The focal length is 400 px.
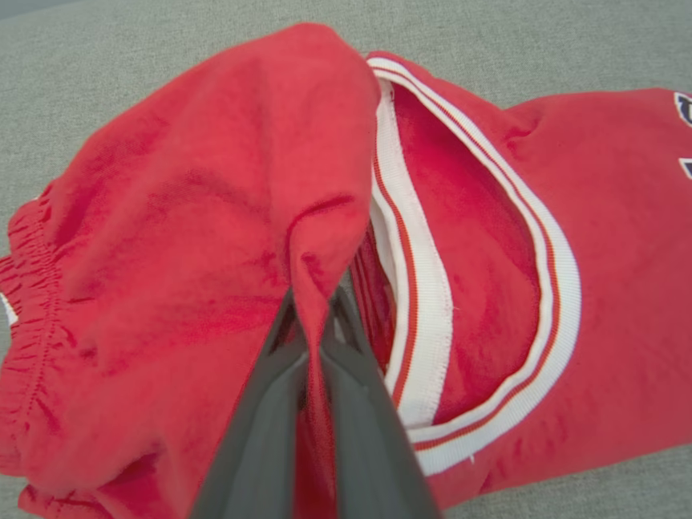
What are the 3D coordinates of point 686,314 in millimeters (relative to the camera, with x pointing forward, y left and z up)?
(156, -125, -20)

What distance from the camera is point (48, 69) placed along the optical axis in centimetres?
24.1

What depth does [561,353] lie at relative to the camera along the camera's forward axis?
0.149m

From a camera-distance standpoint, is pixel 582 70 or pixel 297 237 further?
pixel 582 70

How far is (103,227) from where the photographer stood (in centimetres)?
13.2

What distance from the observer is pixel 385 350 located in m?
0.156

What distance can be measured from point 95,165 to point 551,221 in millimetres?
173

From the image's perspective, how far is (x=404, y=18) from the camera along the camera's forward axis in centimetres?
24.8

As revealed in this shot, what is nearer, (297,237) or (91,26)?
(297,237)

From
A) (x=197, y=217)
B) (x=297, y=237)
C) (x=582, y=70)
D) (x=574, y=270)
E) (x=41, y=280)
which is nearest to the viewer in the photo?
(x=297, y=237)

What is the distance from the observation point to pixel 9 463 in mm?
123

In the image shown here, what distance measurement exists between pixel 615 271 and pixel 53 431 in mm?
210

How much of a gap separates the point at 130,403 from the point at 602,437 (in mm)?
158

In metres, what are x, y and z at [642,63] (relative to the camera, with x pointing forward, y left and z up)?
(0.236, -0.166, 0.110)

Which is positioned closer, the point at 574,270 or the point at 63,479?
the point at 63,479

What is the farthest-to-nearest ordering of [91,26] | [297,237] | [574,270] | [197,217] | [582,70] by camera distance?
[91,26], [582,70], [574,270], [197,217], [297,237]

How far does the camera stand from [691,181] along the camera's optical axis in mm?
176

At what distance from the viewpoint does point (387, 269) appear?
0.537 feet

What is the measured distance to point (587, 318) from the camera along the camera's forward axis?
155mm

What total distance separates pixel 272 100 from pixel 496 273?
4.30 inches

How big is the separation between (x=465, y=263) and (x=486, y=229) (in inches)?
0.72

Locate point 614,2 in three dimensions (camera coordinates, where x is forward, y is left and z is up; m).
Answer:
(0.258, -0.166, 0.159)

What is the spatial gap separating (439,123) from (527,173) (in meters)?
0.043
